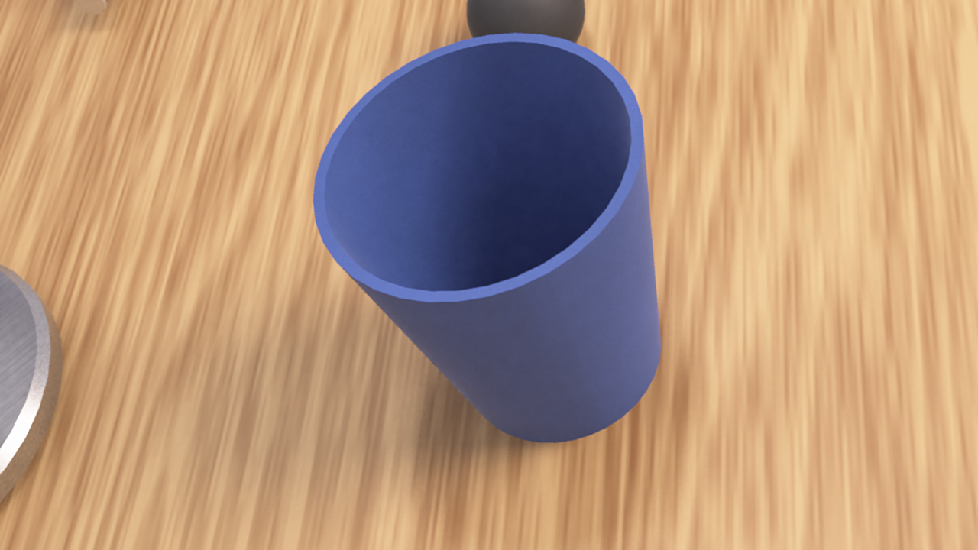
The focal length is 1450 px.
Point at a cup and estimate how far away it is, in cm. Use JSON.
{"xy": [494, 208], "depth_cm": 41.6}
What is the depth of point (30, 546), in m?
0.438
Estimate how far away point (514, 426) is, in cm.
40.2
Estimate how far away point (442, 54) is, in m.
0.379
